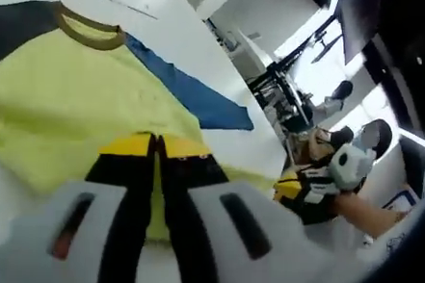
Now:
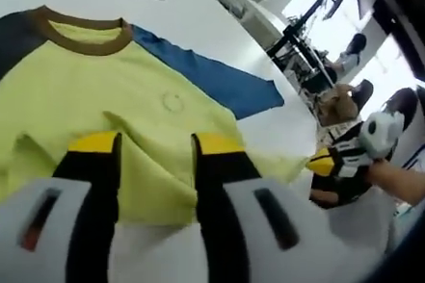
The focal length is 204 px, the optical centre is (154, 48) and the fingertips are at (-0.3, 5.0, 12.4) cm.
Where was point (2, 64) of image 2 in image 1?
[20, 37]
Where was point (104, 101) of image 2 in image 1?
[93, 82]
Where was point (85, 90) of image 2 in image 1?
[80, 70]
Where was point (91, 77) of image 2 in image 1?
[86, 64]
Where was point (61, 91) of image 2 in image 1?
[62, 67]
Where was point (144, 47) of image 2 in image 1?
[132, 51]
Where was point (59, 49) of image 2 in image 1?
[65, 37]
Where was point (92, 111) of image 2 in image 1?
[83, 92]
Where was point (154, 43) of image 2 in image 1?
[141, 51]
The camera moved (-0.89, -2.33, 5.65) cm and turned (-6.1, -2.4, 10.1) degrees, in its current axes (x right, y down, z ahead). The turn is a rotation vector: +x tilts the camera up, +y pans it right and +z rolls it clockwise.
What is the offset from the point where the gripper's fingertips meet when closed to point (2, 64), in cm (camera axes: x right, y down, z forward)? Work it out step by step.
Match in image 1: (20, 37)
Lens distortion: too large to triangulate
Depth ≈ 15.0 cm
Right of the camera ≈ -14.2 cm
Down from the camera ≈ 1.5 cm
From the fingertips = (right, down, depth) - fingertips = (-14.2, 1.5, 15.0) - (-0.3, 5.0, 12.4) = (-13.9, -3.5, 2.6) cm
Would the fingertips close on that exact spot? no
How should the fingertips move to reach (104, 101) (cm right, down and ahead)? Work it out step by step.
Match in image 1: (93, 82)
Lens distortion: small
Corrected for the turn = (93, 82) rotated by (6.1, 2.4, -10.1) degrees = (108, 69)
Shift in y = 69 - 101 = -32 px
Pixels from centre = 69 - 48 = 21 px
Depth = (focal length · move down - pixels from centre · move ahead) / shift = (204 · (-2.33) - 21 · 5.65) / (-32) = (-475.32 - 118.65) / (-32) = -593.97 / (-32) = 18.6 cm
Right of the camera ≈ -4.8 cm
Down from the camera ≈ 5.1 cm
From the fingertips = (right, down, depth) - fingertips = (-4.8, 5.1, 18.6) - (-0.3, 5.0, 12.4) = (-4.5, 0.1, 6.2) cm
Would the fingertips close on that exact spot? no
